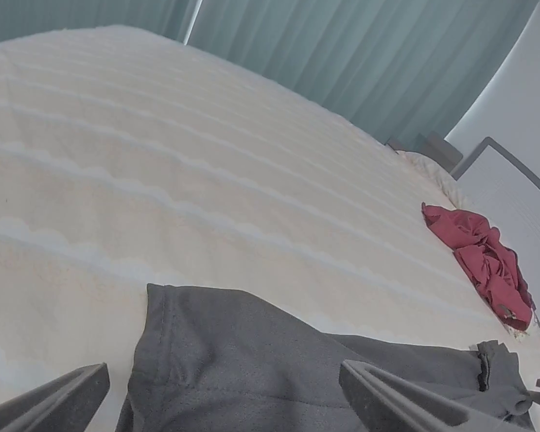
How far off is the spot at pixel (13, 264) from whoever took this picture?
Around 94mm.
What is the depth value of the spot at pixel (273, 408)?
It's 111mm away.
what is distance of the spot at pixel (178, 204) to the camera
I'd estimate 200mm.
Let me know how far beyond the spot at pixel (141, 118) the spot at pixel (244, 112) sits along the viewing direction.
By about 194mm.
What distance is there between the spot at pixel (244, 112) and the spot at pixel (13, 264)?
The distance is about 448mm.
